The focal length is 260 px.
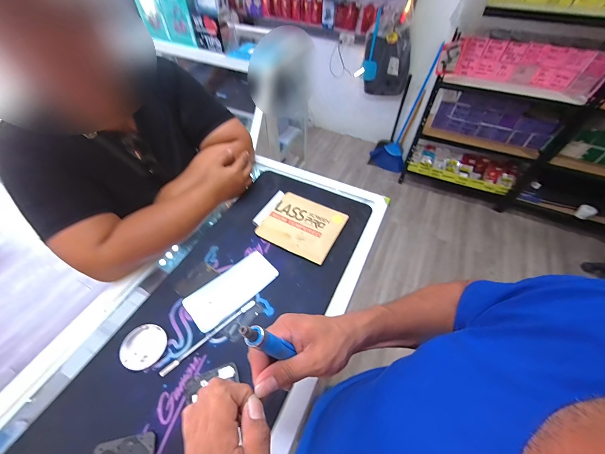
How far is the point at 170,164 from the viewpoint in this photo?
1.947 feet

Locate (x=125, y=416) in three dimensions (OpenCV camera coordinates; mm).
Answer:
(-246, 262, 354)

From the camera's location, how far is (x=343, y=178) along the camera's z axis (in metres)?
2.239

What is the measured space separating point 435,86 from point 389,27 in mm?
463

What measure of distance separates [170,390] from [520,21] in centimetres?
198.1

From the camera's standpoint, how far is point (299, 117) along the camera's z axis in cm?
156.4

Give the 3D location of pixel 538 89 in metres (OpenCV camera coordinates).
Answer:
(1.286, -0.749, 1.395)

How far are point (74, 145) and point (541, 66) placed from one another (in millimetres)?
1931

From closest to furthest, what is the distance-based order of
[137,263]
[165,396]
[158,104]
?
[165,396]
[137,263]
[158,104]

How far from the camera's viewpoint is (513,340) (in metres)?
0.204

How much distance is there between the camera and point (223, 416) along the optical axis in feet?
0.730

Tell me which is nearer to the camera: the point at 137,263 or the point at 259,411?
the point at 259,411

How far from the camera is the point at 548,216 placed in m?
1.779

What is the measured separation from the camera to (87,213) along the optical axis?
496 millimetres

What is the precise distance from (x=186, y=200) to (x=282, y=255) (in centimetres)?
22.0

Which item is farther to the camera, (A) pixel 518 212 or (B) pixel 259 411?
(A) pixel 518 212

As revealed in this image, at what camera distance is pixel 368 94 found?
1994mm

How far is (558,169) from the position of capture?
5.163 feet

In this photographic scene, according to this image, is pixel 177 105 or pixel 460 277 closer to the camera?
pixel 177 105

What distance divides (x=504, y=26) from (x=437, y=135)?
25.59 inches

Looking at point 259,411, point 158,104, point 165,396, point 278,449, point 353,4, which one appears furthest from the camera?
point 353,4

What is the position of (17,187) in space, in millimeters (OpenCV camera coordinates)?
(-473, -66, 425)

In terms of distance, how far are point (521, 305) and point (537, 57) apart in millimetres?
1652
